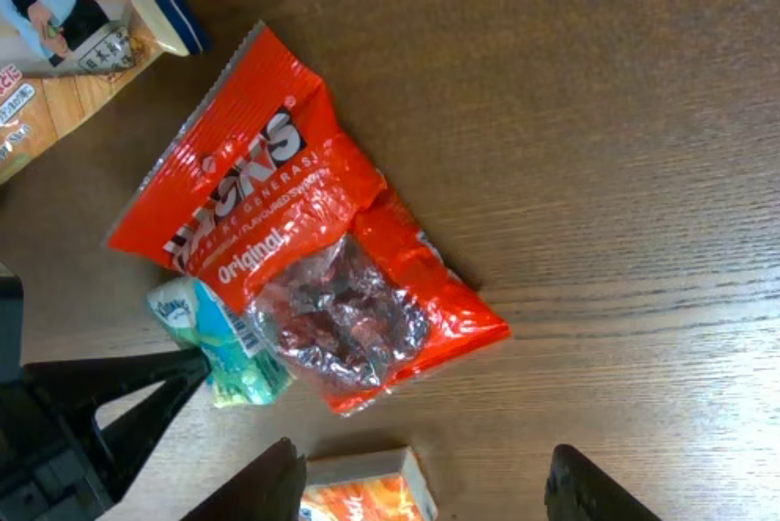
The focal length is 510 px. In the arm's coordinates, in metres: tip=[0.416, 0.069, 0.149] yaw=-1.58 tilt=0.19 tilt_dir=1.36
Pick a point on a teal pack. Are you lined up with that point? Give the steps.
Teal pack: at (249, 378)
Where the gripper would land: (485, 231)
Error right in the image: about -0.114 m
Error up in the image: about -0.077 m
Image right, in the arm's axes = (cos(yaw), sin(yaw)) = (cos(-1.58), sin(-1.58)) = (-0.009, -1.000)
Image up, in the arm's axes = (-sin(yaw), cos(yaw)) = (1.000, -0.009)
Move = error right * image right + error up * image up = -0.114 * (-0.009, -1.000) + (-0.077) * (1.000, -0.009) = (-0.076, 0.115) m
New position = tip + move = (0.416, 0.069) + (-0.076, 0.115) = (0.340, 0.184) m
Length of the move = sqrt((-0.076)^2 + 0.115^2) = 0.138 m
Lined up (within 0.02 m)? 0.138 >= 0.02, so no
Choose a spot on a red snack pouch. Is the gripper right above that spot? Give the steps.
Red snack pouch: at (266, 211)
Where the gripper would land: (485, 231)
Error right in the image: about -0.082 m
Error up in the image: about 0.018 m
Image right, in the arm's axes = (cos(yaw), sin(yaw)) = (cos(-1.58), sin(-1.58)) = (-0.009, -1.000)
Image up, in the arm's axes = (-sin(yaw), cos(yaw)) = (1.000, -0.009)
Move = error right * image right + error up * image up = -0.082 * (-0.009, -1.000) + 0.018 * (1.000, -0.009) = (0.019, 0.082) m
New position = tip + move = (0.416, 0.069) + (0.019, 0.082) = (0.435, 0.151) m
Length of the move = sqrt(0.019^2 + 0.082^2) = 0.084 m
Lined up (within 0.02 m)? 0.084 >= 0.02, so no
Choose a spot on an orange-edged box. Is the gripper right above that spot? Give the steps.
Orange-edged box: at (368, 509)
Where the gripper would land: (485, 231)
Error right in the image: about -0.056 m
Error up in the image: about -0.160 m
Image right, in the arm's axes = (cos(yaw), sin(yaw)) = (cos(-1.58), sin(-1.58)) = (-0.009, -1.000)
Image up, in the arm's axes = (-sin(yaw), cos(yaw)) = (1.000, -0.009)
Move = error right * image right + error up * image up = -0.056 * (-0.009, -1.000) + (-0.160) * (1.000, -0.009) = (-0.159, 0.057) m
New position = tip + move = (0.416, 0.069) + (-0.159, 0.057) = (0.257, 0.126) m
Length of the move = sqrt((-0.159)^2 + 0.057^2) = 0.169 m
Lined up (within 0.02 m)? 0.169 >= 0.02, so no
